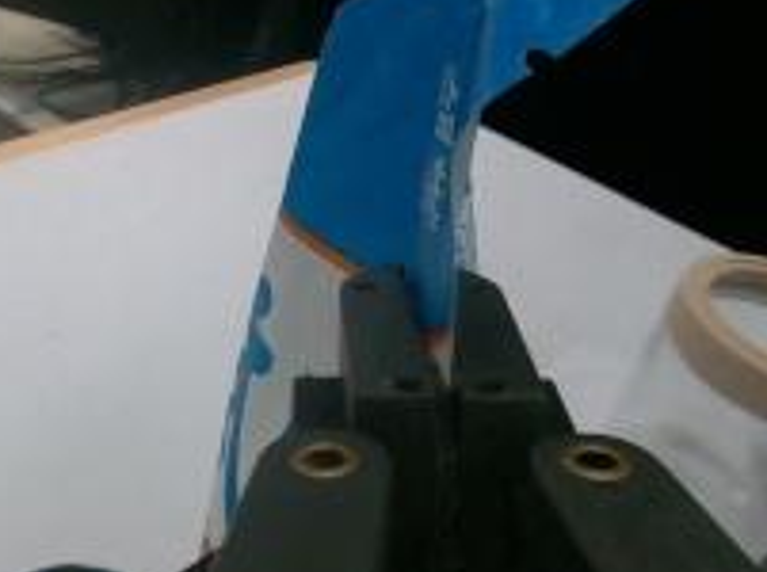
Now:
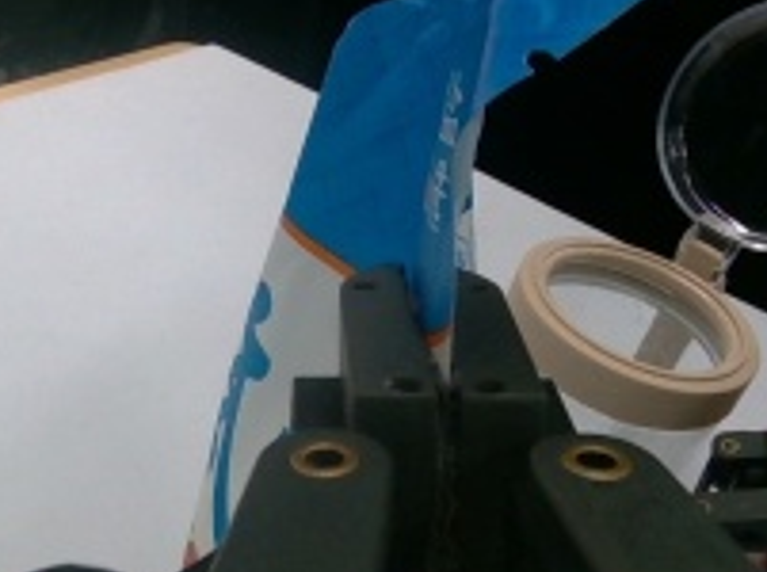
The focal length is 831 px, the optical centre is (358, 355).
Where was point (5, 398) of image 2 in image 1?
[192, 387]
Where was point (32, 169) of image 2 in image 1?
[195, 180]
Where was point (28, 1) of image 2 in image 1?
[141, 17]
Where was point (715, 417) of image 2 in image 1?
out of view
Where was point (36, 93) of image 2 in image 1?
[192, 109]
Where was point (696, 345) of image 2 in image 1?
out of view
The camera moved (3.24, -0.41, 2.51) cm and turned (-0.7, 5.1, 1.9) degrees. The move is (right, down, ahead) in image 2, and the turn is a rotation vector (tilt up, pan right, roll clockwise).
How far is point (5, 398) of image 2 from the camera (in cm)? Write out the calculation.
Same point in image 1: (192, 387)
Lens distortion: small
With the camera's turn undone = (192, 387) rotated by (0.7, -5.1, -1.9) degrees = (115, 384)
Parallax in x = 115 − 5 = 110 px
Pixels from centre = 115 − 358 = -243 px
Depth = (focal length × move right − pixels from centre × move ahead) ÷ parallax = (831 × 3.24 − (-243) × 2.51) ÷ 110 = (2692.44 − (-609.93)) ÷ 110 = 3302.37 ÷ 110 = 30.0 cm
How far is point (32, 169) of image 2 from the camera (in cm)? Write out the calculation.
Same point in image 1: (195, 180)
Lens distortion: small
With the camera's turn undone = (195, 180) rotated by (0.7, -5.1, -1.9) degrees = (110, 172)
Parallax in x = 110 − 32 = 78 px
Pixels from centre = 110 − 358 = -248 px
Depth = (focal length × move right − pixels from centre × move ahead) ÷ parallax = (831 × 3.24 − (-248) × 2.51) ÷ 78 = (2692.44 − (-622.48)) ÷ 78 = 3314.92 ÷ 78 = 42.5 cm
